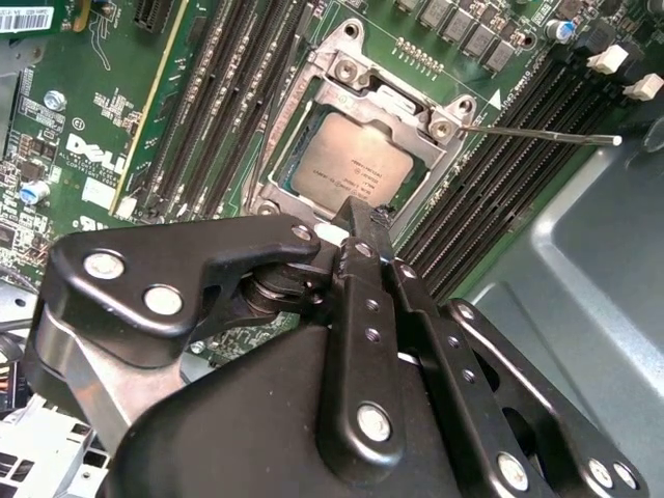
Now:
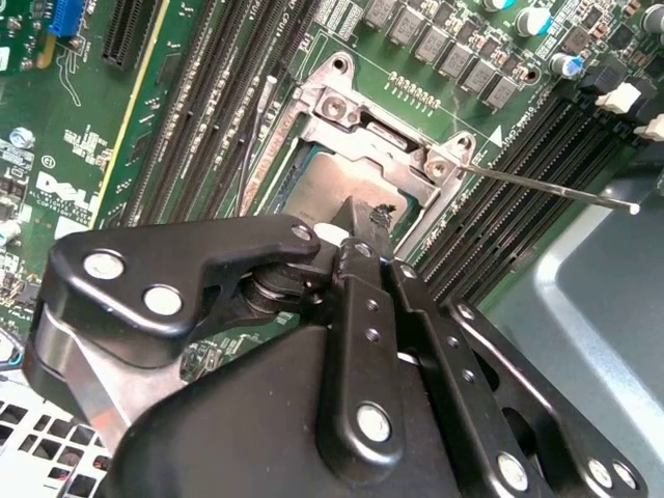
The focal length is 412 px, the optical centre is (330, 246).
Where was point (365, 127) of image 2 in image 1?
[375, 90]
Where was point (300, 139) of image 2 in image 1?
[314, 102]
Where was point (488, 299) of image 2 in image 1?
[488, 258]
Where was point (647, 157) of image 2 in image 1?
[636, 118]
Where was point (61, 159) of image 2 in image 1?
[90, 121]
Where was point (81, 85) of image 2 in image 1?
[111, 50]
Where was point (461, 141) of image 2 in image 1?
[462, 104]
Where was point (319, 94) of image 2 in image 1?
[331, 59]
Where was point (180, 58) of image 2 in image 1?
[205, 22]
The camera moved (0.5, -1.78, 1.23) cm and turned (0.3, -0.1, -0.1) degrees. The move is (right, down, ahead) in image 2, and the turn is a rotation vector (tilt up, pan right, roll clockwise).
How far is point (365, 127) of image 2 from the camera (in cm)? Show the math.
Same point in image 1: (375, 90)
Lens distortion: small
With the camera's turn undone = (375, 90) rotated by (-0.3, 0.1, 0.1) degrees = (376, 93)
Disparity in y = 93 - 127 = -34 px
Pixels from centre = 93 - 246 = -153 px
Depth = (focal length * move down - pixels from centre * move ahead) / disparity = (412 * (-1.78) - (-153) * 1.23) / (-34) = (-733.36 - (-188.19)) / (-34) = -545.17 / (-34) = 16.0 cm
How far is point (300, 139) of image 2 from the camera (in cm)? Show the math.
Same point in image 1: (314, 102)
Lens distortion: small
With the camera's turn undone = (314, 102) rotated by (-0.3, 0.1, 0.1) degrees = (315, 104)
Disparity in y = 104 - 139 = -35 px
Pixels from centre = 104 - 246 = -142 px
Depth = (focal length * move down - pixels from centre * move ahead) / disparity = (412 * (-1.78) - (-142) * 1.23) / (-35) = (-733.36 - (-174.66)) / (-35) = -558.7 / (-35) = 16.0 cm
